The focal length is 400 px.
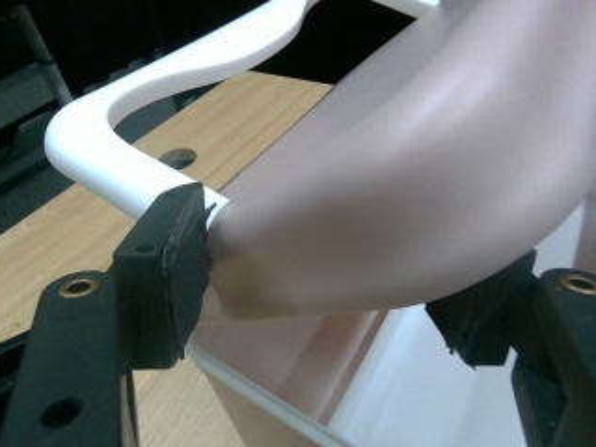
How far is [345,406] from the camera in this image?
15.8 centimetres

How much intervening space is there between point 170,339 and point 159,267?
0.015m

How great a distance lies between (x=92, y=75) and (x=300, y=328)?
2.424 m

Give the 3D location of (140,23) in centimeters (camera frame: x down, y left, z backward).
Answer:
(-116.7, 91.7, -228.9)

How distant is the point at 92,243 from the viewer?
1.303 feet

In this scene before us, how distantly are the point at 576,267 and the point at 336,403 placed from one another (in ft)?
0.471

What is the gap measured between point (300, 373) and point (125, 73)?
255.7 cm

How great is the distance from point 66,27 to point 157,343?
241.6 centimetres

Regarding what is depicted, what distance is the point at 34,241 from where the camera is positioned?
1.328ft

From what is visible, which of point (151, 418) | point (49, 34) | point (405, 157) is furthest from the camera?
point (49, 34)

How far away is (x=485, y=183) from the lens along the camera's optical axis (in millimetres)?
68

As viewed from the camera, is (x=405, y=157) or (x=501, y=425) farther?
(x=501, y=425)

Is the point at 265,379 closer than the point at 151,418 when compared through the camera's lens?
Yes

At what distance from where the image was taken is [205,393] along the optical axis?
0.915ft

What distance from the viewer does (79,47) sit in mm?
2039

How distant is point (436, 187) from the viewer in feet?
0.221

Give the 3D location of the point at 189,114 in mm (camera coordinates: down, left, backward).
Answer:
(-158, 159, -578)

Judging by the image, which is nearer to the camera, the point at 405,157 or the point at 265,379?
the point at 405,157

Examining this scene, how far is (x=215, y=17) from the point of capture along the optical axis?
4.182 ft

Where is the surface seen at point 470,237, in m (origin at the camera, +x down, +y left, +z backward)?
(0.002, -0.029, -0.070)

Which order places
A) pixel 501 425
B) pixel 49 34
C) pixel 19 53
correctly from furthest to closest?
pixel 49 34 > pixel 19 53 > pixel 501 425

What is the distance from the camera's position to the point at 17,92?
147.0 centimetres

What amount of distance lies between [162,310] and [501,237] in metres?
0.061
